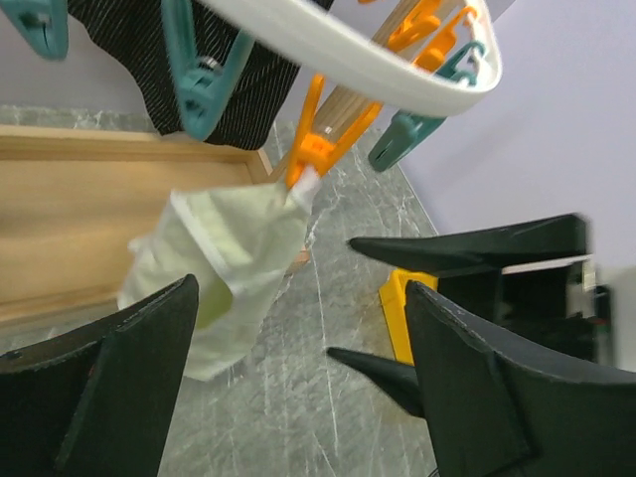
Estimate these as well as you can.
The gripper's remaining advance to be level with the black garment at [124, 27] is 38.2 cm.
